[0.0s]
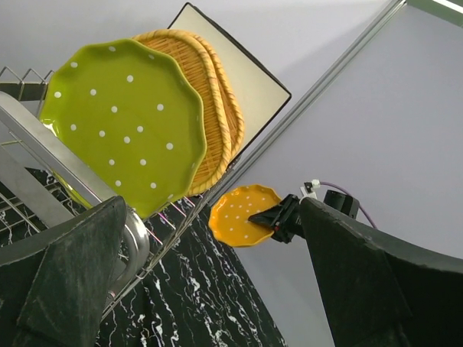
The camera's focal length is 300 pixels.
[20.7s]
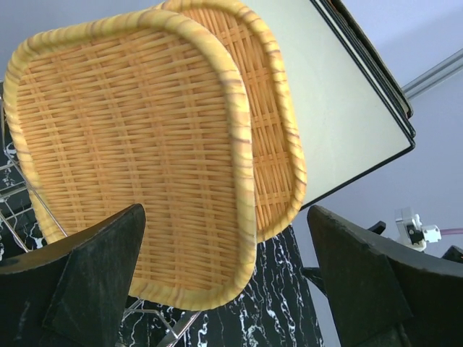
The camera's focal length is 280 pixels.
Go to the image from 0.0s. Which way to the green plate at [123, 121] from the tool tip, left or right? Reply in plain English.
Hmm, left.

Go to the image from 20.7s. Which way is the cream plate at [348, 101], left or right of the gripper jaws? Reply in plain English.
That's right.

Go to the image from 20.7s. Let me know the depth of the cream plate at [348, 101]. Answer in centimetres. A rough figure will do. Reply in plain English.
Its depth is about 23 cm.

